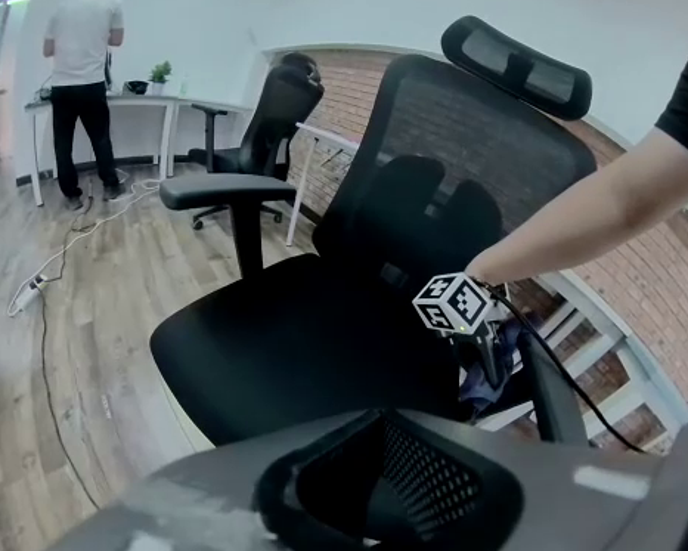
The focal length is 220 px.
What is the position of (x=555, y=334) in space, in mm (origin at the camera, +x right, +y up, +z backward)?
(1070, -274, -806)

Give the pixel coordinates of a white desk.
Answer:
(152, 102)

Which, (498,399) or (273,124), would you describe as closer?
(498,399)

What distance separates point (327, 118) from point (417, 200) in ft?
5.376

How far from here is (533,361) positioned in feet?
0.725

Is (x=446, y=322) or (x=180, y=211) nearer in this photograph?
(x=446, y=322)

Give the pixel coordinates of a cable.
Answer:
(43, 356)

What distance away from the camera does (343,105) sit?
4.969 feet

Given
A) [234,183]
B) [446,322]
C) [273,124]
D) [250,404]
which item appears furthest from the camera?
[273,124]

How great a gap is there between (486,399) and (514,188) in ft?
1.347

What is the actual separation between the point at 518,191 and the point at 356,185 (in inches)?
13.70

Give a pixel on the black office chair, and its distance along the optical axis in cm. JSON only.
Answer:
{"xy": [335, 343], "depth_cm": 38.3}

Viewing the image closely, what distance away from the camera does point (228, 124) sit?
2.323 metres

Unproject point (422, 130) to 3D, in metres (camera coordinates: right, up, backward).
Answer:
(0.160, 0.318, -0.425)

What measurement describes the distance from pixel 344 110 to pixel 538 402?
1946mm

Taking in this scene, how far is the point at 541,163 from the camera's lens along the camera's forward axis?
0.334 m

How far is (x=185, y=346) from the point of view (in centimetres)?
28.4

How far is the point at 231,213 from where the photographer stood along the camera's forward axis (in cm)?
37.2

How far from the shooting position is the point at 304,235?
5.578 ft

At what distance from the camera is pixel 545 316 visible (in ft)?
2.913

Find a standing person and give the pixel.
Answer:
[81, 83]
